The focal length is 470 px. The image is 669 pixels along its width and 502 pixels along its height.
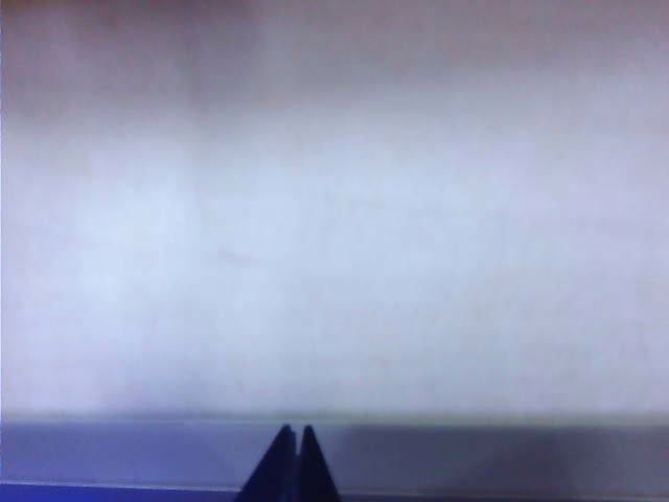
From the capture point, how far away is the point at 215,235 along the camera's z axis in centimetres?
6.1

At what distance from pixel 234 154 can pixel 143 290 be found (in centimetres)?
2.2

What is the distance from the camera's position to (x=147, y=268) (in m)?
0.063

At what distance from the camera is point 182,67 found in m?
0.060

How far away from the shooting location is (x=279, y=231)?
0.060 meters

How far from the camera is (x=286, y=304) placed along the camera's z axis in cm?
6.2

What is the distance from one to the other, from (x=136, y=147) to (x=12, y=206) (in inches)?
0.73

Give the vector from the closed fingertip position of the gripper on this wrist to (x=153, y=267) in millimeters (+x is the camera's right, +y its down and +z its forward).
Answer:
(-16, -35, -33)

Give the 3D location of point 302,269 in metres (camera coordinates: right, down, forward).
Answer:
(-0.005, 0.003, 0.060)

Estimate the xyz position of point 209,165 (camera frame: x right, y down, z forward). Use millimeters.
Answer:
(-17, -11, 61)

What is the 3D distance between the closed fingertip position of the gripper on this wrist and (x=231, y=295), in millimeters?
46

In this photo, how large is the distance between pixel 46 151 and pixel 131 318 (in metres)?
0.025

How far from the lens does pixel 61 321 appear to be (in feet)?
0.219

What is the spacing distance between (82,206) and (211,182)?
18 mm

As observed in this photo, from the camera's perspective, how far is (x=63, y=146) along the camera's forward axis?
0.063 m

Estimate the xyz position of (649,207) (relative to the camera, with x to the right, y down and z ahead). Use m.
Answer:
(0.034, -0.005, 0.052)

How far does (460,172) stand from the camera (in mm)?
54

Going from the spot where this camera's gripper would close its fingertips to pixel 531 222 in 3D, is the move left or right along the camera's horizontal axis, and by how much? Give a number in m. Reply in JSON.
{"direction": "right", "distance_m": 0.030}

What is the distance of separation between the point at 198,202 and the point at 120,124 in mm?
14

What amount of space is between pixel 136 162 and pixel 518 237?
4.8cm

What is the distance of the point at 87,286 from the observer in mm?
65
